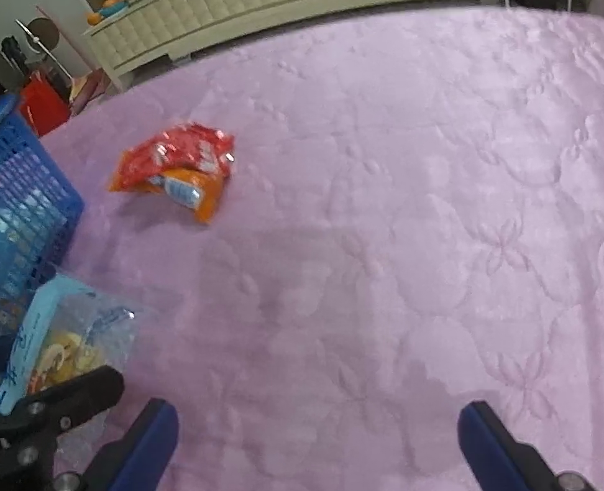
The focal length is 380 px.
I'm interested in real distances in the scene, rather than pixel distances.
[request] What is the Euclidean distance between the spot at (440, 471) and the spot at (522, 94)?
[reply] around 25.3 centimetres
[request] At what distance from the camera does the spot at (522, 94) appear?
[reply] around 22.9 centimetres
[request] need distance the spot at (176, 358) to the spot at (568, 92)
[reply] around 32.4 centimetres
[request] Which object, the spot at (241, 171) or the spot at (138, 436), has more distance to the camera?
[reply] the spot at (241, 171)
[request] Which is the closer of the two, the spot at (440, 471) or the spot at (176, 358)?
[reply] the spot at (440, 471)
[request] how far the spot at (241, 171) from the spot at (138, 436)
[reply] around 20.2 centimetres
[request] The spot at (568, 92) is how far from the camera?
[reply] around 21.9 centimetres
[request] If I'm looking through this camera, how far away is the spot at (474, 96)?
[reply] around 24.0 centimetres
